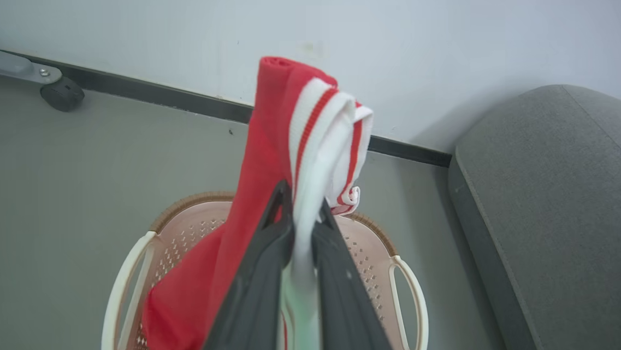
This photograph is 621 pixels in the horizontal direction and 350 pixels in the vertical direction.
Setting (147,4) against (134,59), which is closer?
(147,4)

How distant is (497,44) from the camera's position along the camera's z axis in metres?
0.45

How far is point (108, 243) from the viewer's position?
14.06 inches

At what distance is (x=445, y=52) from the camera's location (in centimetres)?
45.9

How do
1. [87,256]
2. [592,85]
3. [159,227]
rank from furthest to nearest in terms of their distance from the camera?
1. [592,85]
2. [87,256]
3. [159,227]

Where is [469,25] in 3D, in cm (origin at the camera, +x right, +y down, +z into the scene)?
(25.2, -23.7, 42.3)

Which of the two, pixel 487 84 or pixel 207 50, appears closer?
pixel 207 50

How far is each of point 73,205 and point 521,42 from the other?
758 millimetres

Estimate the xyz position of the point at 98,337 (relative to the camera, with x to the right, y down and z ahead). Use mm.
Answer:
(-259, 199, 296)

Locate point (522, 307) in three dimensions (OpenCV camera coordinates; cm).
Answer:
(32.2, 20.1, 39.8)

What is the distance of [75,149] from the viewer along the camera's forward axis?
41.2 cm

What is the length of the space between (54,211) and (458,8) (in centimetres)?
66.9

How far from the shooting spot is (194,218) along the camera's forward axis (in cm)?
30.4

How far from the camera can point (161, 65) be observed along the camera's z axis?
46.0cm

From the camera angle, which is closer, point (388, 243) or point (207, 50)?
point (388, 243)

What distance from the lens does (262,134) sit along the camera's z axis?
0.355 ft

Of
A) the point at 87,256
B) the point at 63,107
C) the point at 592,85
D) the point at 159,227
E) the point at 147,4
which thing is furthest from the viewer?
the point at 592,85

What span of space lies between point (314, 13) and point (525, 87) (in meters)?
0.43

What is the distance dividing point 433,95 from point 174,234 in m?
0.52

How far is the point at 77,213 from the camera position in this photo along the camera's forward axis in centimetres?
36.3

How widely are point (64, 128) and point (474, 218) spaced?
2.499ft

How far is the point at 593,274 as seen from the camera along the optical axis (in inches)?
13.05

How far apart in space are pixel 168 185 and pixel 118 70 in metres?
0.24
